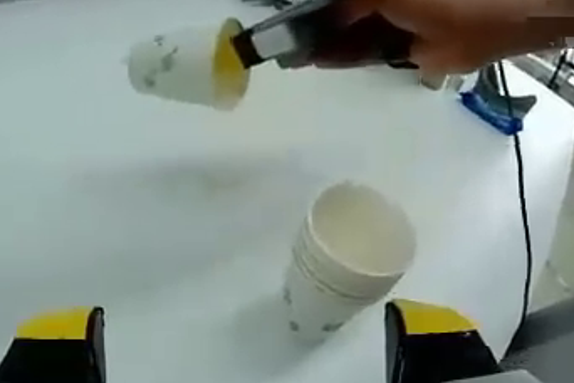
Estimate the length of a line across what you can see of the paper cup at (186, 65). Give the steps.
True span ≈ 6.0 cm
Endpoints: (181, 29), (192, 103)
Span in pixels = √((192 - 181)² + (103 - 29)²) = 75 px
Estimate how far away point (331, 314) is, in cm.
20.4
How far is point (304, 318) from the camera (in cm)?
22.1
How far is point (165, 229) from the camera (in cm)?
31.1
